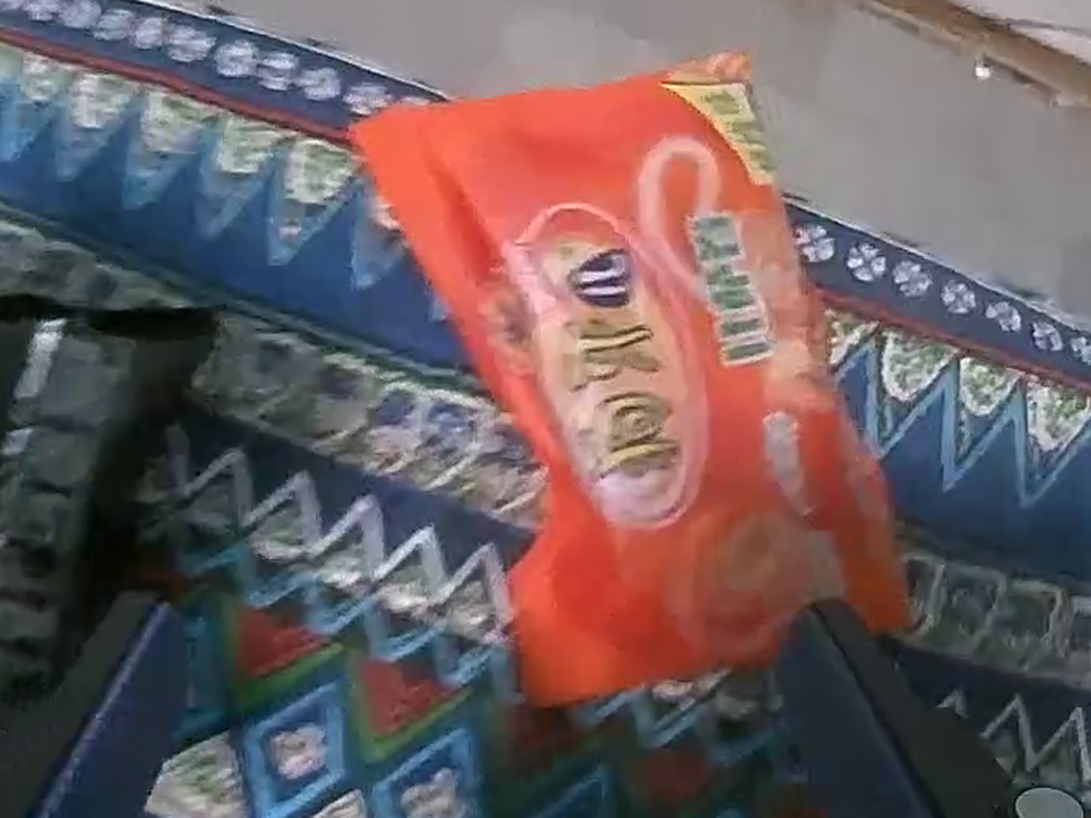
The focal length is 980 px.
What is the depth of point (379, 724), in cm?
22.4
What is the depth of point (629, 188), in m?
0.216
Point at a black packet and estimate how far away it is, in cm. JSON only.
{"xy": [7, 450], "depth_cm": 21.2}
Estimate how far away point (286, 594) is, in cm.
23.5
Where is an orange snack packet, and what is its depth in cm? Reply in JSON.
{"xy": [649, 357], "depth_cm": 20.9}
